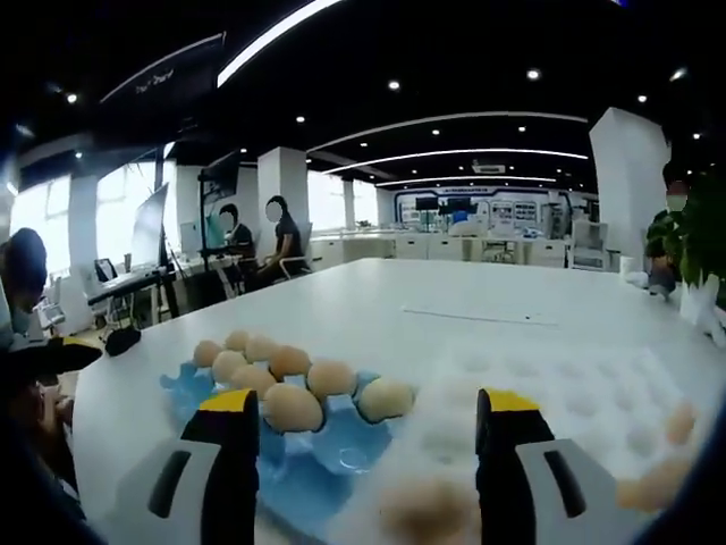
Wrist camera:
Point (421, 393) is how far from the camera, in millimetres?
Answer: 176 millimetres, roughly.
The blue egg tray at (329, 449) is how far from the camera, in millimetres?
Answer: 126 millimetres, roughly.
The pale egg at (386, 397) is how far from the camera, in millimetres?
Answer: 160 millimetres, roughly.
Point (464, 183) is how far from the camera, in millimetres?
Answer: 5711 millimetres, roughly.
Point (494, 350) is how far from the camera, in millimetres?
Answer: 227 millimetres, roughly.
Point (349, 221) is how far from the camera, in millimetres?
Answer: 6143 millimetres, roughly.
